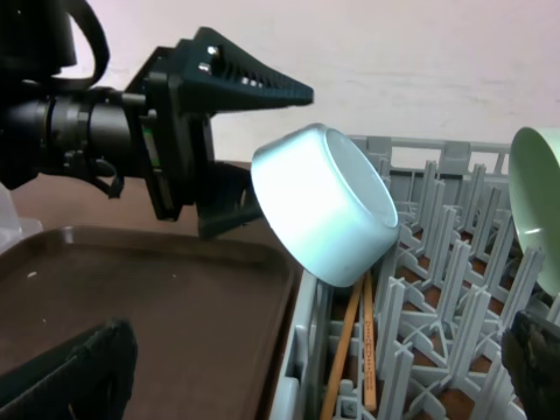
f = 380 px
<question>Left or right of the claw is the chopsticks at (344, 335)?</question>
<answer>Right.</answer>
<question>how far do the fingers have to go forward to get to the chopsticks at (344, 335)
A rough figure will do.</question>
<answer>6 in.</answer>
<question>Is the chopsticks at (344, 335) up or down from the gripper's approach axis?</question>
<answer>Down.</answer>
